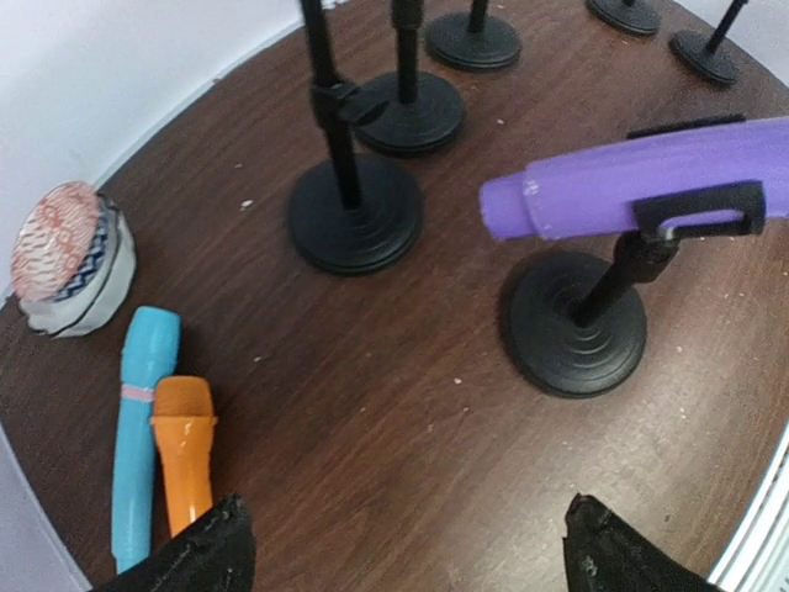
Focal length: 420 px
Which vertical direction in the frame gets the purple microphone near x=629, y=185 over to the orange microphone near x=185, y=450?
Down
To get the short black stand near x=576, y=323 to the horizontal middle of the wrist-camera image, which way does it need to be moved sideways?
Left
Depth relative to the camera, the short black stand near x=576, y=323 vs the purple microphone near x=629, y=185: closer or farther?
Farther
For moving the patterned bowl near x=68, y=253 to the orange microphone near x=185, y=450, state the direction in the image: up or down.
Down
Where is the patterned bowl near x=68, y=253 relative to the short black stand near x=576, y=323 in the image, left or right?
Left
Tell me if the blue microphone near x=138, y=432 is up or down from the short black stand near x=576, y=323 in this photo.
Down
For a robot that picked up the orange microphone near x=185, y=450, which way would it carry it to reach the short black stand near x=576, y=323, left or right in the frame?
Right
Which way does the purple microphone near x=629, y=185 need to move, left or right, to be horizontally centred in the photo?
Left
